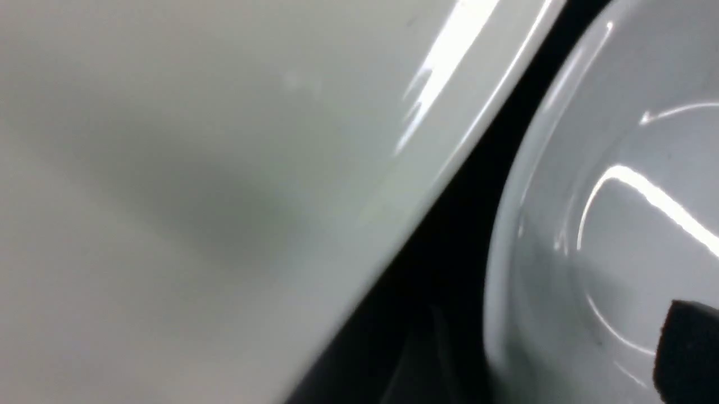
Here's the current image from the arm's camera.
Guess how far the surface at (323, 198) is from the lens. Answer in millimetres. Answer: 130 millimetres.
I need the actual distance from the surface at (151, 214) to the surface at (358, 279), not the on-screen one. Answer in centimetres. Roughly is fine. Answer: 5 centimetres.
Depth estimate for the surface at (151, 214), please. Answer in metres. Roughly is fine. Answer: 0.13 metres.
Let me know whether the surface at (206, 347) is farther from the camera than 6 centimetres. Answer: Yes.
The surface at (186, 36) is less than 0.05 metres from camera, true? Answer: No.
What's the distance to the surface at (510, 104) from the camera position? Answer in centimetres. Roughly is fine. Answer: 13 centimetres.
